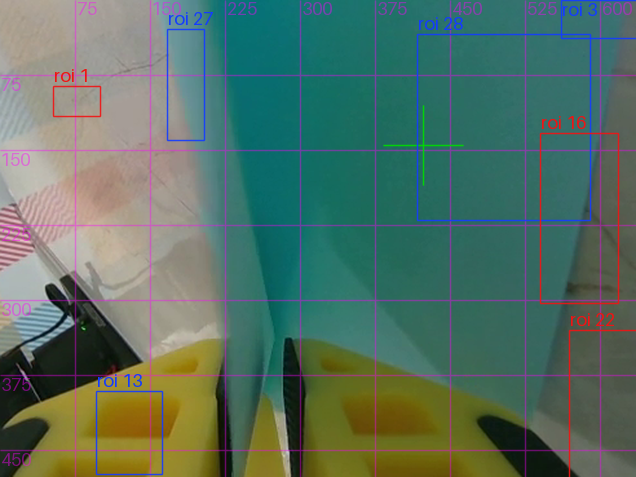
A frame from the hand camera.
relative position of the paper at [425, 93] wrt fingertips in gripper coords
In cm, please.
right 2.3 cm, then up 5.1 cm, then forward 0.2 cm

